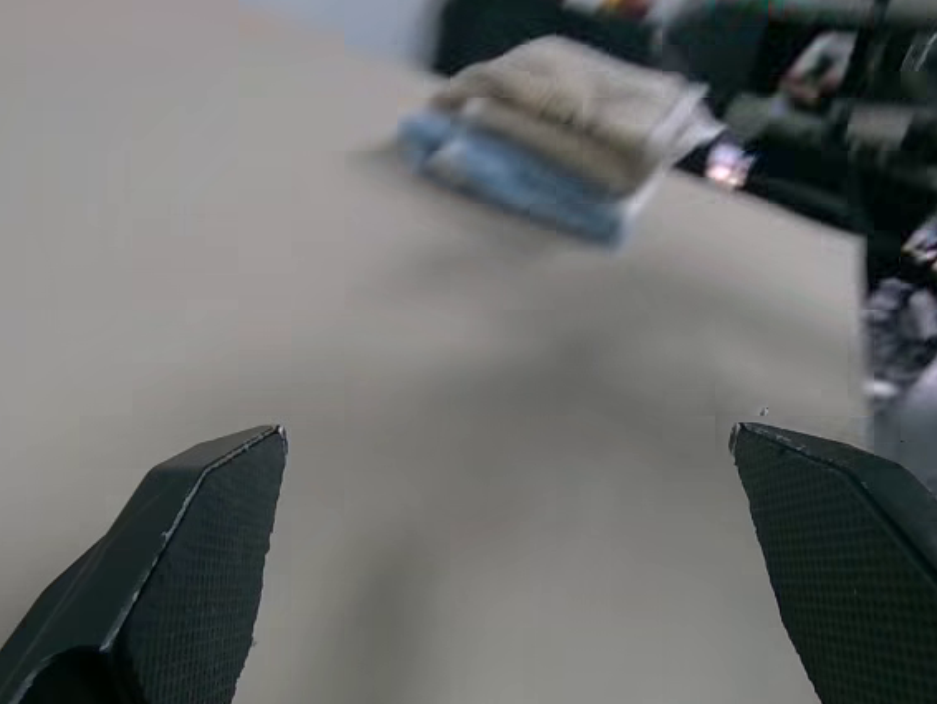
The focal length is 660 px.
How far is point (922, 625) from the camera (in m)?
0.06
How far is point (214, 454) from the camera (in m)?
0.08
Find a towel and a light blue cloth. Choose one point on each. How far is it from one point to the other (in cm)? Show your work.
Towel: pixel (636, 108), depth ≈ 40.3 cm
Light blue cloth: pixel (470, 161), depth ≈ 41.5 cm
Offset across the image ≈ 10.6 cm
Depth offset = 41.5 - 40.3 = 1.2 cm
Distance = √(offset across the image² + depth offset²) = √(10.6² + 1.2²) = 10.7 cm
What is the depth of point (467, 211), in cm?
39.8
